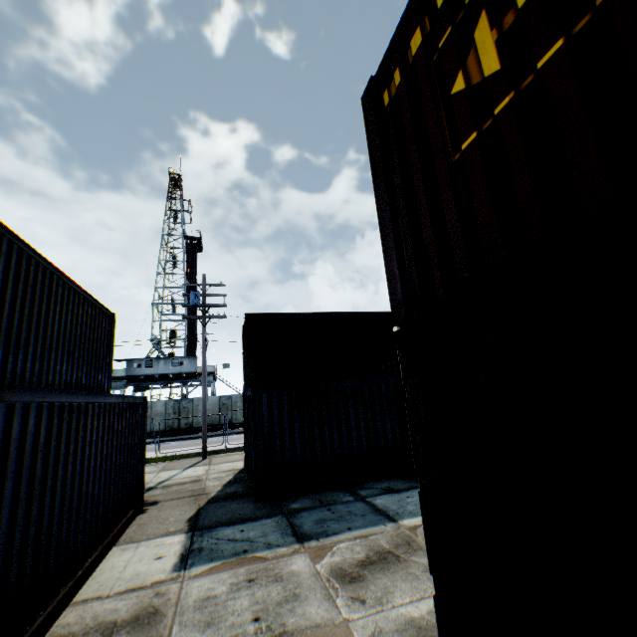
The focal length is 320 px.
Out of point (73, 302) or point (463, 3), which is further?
point (73, 302)

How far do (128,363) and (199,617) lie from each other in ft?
116

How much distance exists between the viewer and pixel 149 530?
712 centimetres

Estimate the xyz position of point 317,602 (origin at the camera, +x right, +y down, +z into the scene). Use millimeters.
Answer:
(-19, 3708, 4156)

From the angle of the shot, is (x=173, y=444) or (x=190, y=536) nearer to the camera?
(x=190, y=536)

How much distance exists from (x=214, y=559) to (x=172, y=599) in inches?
43.2

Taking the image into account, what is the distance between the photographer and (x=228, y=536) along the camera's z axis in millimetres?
6438

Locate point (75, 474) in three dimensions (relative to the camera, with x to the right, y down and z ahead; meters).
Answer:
(-3.79, 2.43, 4.96)

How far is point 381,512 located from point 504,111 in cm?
754

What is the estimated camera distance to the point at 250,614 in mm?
4039

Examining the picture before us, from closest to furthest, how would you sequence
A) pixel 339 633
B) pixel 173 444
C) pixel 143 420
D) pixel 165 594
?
pixel 339 633 → pixel 165 594 → pixel 143 420 → pixel 173 444

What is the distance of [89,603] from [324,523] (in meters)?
4.05

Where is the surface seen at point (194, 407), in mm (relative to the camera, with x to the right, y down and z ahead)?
(-12237, 8797, 31453)

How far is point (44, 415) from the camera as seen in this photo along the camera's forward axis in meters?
4.12

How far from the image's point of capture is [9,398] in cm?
344

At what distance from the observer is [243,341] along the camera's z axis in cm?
1423

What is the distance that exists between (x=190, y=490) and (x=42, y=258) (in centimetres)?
787

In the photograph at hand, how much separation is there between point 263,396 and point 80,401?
15.9 ft

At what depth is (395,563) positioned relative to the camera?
4918mm

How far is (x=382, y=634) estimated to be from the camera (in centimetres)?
352

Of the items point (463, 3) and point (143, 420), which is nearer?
point (463, 3)

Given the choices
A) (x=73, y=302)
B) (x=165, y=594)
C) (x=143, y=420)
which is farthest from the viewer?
(x=143, y=420)

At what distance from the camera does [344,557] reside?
5227 mm
